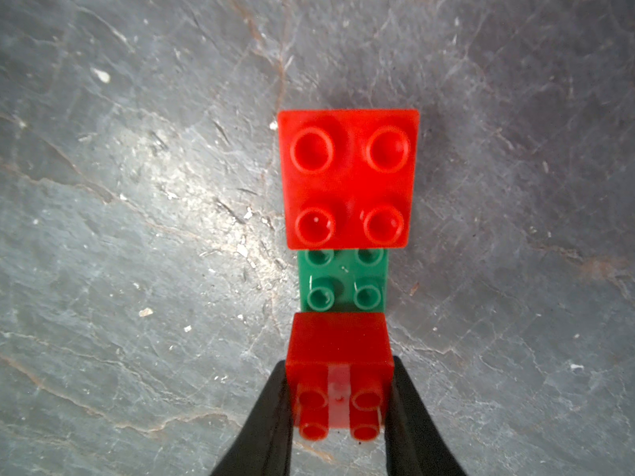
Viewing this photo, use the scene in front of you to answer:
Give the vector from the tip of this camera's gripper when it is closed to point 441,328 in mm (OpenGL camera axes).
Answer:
(52, 8, -29)

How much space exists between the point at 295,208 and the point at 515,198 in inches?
3.66

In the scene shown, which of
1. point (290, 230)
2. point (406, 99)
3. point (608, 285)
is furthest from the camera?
point (608, 285)

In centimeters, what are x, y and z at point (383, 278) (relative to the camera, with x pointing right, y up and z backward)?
(2.3, -1.3, -9.1)

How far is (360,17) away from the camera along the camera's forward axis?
0.083 meters

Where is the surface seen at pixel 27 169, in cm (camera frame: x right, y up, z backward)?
(-10.7, 2.4, -10.6)

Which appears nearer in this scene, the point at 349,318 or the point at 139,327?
the point at 349,318

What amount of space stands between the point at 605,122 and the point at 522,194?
0.035 m

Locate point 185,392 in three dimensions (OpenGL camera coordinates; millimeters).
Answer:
(-67, -74, -144)

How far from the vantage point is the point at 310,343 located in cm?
8.4

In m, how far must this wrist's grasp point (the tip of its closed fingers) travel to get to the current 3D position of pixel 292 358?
0.026

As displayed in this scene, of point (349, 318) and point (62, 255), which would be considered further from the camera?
point (62, 255)

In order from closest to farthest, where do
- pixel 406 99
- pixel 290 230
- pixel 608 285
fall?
pixel 290 230 < pixel 406 99 < pixel 608 285

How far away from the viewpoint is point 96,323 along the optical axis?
0.130 metres

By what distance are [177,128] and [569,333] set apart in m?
0.193

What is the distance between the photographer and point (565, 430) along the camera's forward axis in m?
0.148

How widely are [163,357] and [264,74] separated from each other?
128 millimetres

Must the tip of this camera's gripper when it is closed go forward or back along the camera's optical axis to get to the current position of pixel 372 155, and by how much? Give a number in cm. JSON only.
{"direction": "back", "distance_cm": 3.9}

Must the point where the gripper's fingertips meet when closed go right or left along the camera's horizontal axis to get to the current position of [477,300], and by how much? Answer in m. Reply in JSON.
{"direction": "right", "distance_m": 0.067}

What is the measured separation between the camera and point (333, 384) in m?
0.080

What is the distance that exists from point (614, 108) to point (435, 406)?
147 millimetres

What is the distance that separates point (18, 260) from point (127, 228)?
0.163ft

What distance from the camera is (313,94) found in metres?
0.092

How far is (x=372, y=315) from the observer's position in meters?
0.092

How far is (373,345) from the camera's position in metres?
0.083

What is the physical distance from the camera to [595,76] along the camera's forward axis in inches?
3.34
